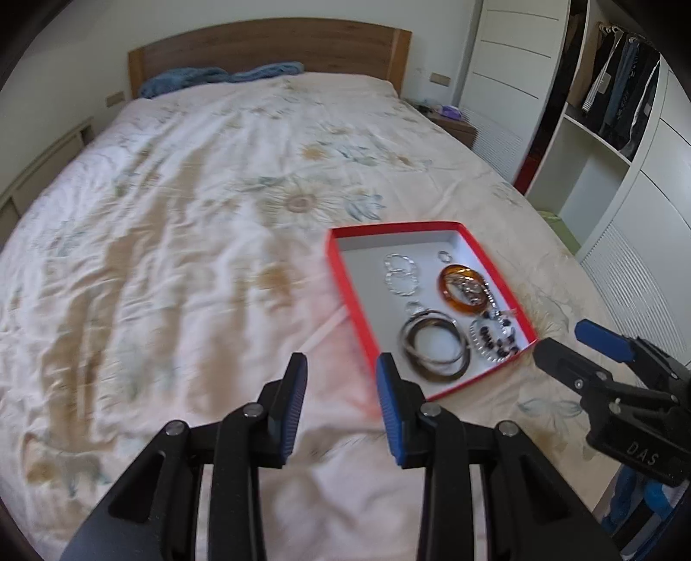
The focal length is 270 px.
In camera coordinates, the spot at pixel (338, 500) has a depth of 16.9 centimeters.
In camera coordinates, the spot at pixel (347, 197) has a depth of 40.6 centimeters.
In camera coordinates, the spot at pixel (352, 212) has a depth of 38.5 centimeters.
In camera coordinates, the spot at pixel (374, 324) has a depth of 27.7 centimeters.
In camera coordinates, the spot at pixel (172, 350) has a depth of 23.6 centimeters.
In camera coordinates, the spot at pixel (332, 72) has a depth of 128.1 centimeters.
